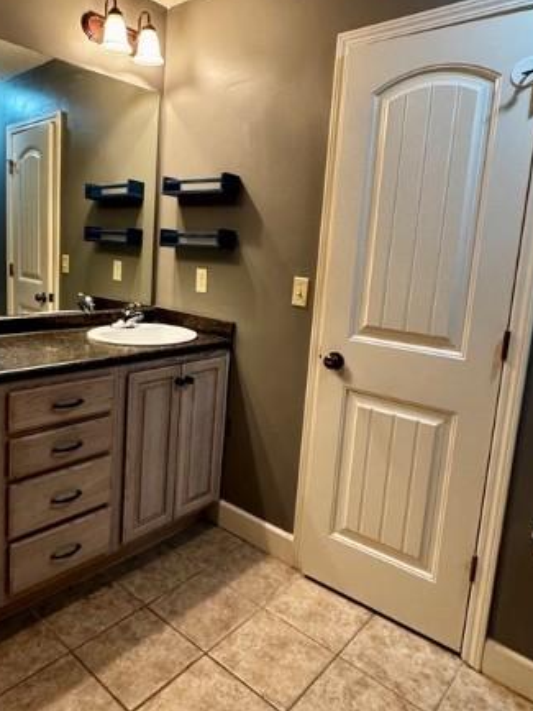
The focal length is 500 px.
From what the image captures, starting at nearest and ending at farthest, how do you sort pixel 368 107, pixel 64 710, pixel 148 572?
pixel 64 710 < pixel 368 107 < pixel 148 572

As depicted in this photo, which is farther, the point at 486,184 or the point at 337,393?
the point at 337,393

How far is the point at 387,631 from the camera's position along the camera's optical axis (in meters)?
1.94

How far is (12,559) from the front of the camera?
1597 mm

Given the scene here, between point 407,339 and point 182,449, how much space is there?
1.03m

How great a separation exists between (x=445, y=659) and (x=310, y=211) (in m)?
1.66

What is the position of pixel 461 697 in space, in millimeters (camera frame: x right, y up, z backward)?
(585, -1042, -1703)

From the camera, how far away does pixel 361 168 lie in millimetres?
1797

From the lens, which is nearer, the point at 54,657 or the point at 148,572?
the point at 54,657

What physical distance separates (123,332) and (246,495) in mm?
940

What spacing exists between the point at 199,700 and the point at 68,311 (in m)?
1.59

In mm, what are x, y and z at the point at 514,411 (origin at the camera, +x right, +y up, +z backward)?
(739, -158, -1626)

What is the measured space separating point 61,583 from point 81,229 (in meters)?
1.52

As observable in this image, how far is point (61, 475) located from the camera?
1.68 m

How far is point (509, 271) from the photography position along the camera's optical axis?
1.58m

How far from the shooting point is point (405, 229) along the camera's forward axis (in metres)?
1.75

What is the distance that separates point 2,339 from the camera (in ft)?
6.24

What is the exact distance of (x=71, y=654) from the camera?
163cm

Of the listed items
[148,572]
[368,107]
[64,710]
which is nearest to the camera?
[64,710]

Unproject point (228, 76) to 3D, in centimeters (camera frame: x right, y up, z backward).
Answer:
(-18, 125, -211)

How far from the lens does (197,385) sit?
2.15 metres

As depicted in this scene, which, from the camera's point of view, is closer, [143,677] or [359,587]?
[143,677]

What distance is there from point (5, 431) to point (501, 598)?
1661 mm
